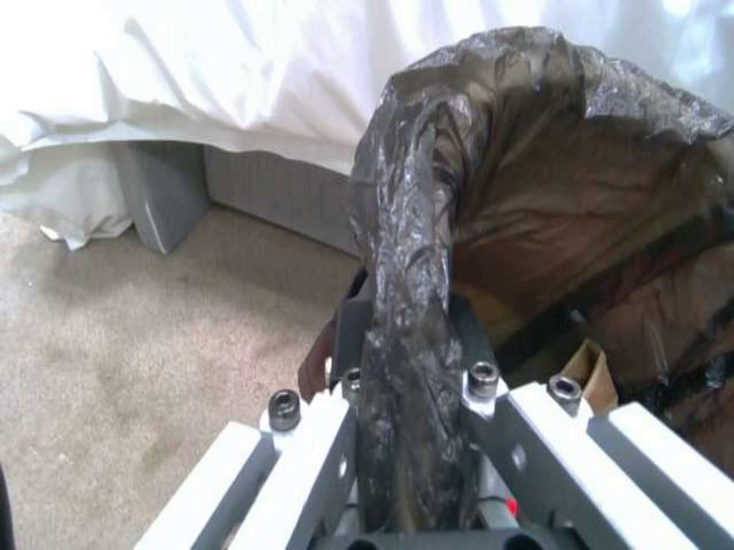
Is point (75, 486) in excess of 20 centimetres from the lens?

Yes

Compute the depth of point (27, 83) in camera coordinates. Measure in centimeters.

41.0

Is point (642, 40) in front of point (187, 299), as seen from the camera?

Yes

Find the depth of point (56, 201). Measure in centimeters.

57.3

Does point (235, 198) lie farther from the camera than point (556, 145)?

Yes

